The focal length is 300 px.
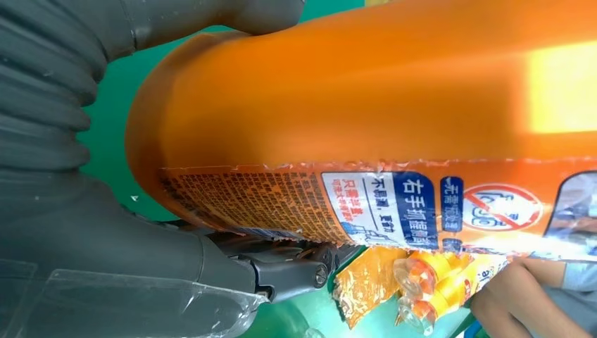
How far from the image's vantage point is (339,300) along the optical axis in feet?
1.286

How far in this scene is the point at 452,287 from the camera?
1.427 ft

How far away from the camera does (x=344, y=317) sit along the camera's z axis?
42.1cm

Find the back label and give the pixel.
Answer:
(393,207)

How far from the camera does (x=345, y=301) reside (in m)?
0.398

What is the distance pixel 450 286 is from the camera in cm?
43.3

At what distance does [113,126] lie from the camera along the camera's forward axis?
20.2cm

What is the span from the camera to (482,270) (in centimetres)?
45.0

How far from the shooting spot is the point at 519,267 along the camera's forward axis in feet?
1.764
